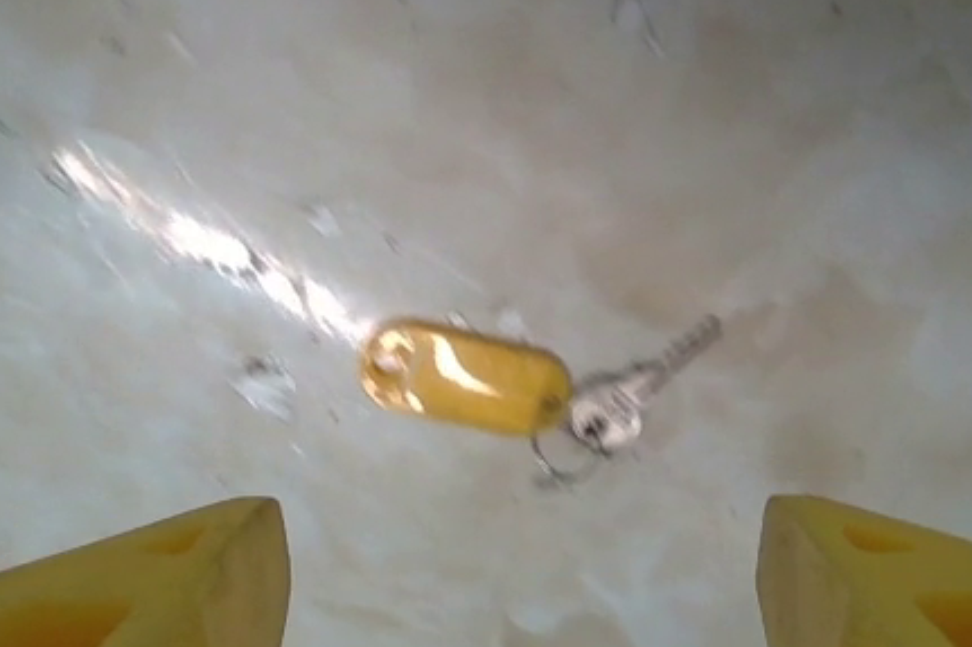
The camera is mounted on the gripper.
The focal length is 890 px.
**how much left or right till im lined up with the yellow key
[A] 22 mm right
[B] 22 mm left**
[B]

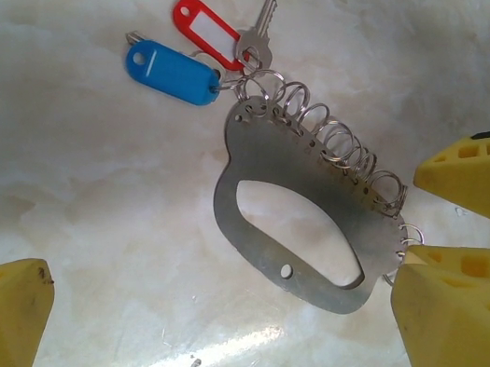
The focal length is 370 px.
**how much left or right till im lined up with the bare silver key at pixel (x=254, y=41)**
18 mm right.

